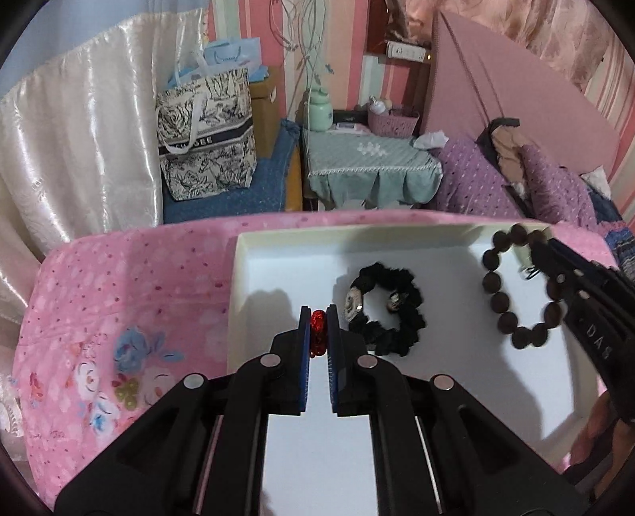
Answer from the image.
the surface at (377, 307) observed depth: 177 millimetres.
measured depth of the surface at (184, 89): 392 millimetres.
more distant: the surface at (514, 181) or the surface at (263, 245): The surface at (514, 181).
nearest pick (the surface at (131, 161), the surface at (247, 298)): The surface at (247, 298).
